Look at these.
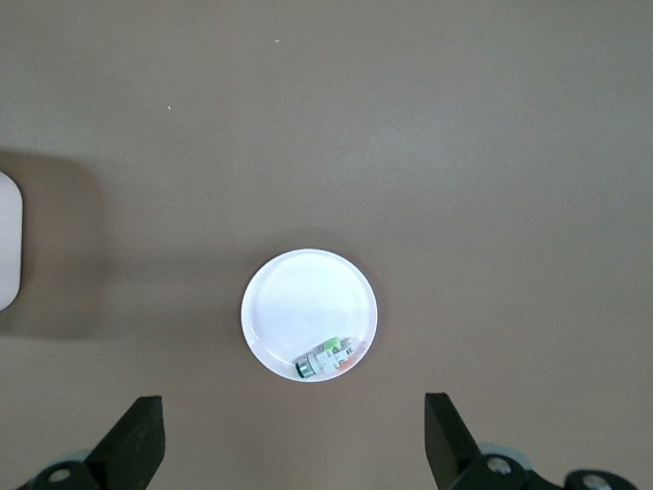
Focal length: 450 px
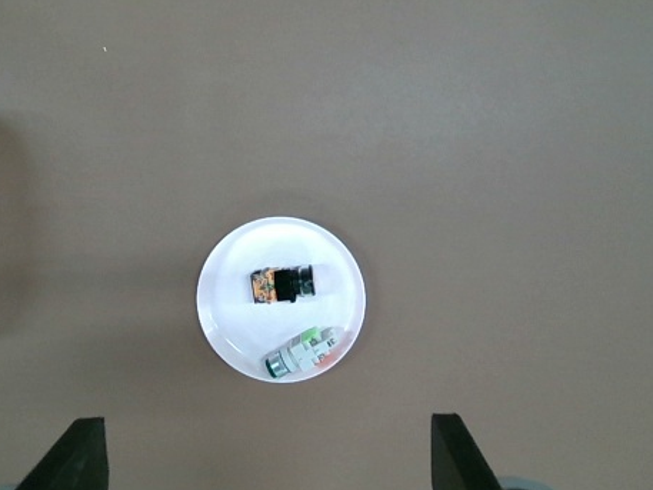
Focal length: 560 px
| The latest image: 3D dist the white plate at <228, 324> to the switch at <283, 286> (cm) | 8.7 |
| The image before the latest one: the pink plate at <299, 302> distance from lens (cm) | 61.5 |
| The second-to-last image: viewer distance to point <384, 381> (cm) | 63.1 |
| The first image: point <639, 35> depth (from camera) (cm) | 57.8 |
